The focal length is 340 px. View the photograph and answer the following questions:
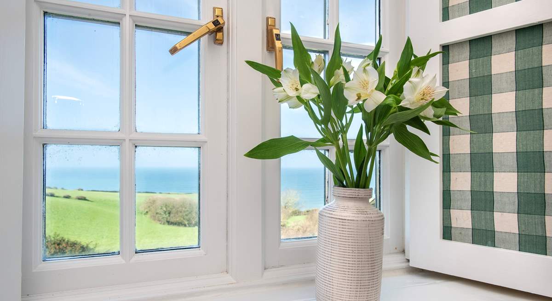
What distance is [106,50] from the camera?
35.1 inches

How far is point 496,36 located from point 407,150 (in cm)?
40

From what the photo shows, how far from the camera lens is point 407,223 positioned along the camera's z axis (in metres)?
1.14

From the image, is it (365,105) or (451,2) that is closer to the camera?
(365,105)

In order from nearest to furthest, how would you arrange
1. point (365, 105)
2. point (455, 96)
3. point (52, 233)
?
point (365, 105) < point (52, 233) < point (455, 96)

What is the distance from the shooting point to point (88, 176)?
34.2 inches

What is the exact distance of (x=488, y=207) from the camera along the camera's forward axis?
95 centimetres

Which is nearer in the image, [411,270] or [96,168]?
[96,168]

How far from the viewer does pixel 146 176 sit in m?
0.92

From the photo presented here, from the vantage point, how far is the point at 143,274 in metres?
0.89

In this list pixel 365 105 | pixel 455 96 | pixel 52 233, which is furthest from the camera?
pixel 455 96

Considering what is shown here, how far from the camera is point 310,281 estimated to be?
39.5 inches

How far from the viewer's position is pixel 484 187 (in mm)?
959

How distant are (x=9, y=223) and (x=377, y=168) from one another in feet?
3.33

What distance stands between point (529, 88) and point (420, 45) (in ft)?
1.04

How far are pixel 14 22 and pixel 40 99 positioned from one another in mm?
181

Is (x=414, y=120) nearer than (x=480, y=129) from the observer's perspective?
Yes

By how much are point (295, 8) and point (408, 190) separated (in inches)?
27.4

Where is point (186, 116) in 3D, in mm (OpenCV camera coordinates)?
(-250, -94, 961)

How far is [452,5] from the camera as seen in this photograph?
1016 mm

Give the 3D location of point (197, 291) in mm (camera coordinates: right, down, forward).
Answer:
(-202, 363, 883)

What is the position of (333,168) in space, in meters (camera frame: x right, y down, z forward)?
(0.14, 0.04, 0.82)

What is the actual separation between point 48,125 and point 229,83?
1.52ft
